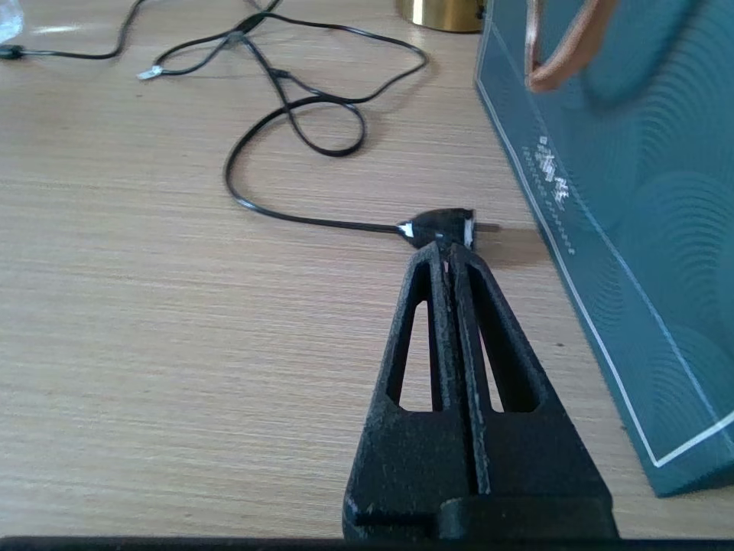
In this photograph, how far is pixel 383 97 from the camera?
382 mm

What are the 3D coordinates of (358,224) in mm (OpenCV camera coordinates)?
(-4, -30, 298)

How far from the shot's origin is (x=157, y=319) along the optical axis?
0.882ft

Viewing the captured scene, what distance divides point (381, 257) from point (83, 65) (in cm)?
31.8

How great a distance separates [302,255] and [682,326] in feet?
0.640

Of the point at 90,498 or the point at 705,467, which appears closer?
the point at 705,467

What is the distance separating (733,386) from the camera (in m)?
0.153

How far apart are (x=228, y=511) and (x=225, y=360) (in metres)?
0.071

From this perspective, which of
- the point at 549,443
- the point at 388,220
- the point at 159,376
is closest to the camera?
the point at 549,443

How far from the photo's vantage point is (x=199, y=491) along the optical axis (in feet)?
0.709

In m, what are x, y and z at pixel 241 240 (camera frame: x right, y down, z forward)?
(-0.073, -0.020, 0.300)

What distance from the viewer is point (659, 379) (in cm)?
19.2

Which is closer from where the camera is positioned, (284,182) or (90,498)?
(90,498)

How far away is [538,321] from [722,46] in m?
0.153

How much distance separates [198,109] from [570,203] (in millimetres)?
278

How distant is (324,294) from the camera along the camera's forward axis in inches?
10.80

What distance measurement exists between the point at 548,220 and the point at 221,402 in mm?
198

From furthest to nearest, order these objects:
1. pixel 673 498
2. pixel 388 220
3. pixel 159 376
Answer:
1. pixel 388 220
2. pixel 159 376
3. pixel 673 498

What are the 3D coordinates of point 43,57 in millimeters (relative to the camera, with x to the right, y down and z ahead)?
(-266, -180, 430)

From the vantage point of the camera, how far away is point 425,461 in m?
0.072

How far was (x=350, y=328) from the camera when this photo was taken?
260 millimetres

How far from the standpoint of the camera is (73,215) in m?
0.318
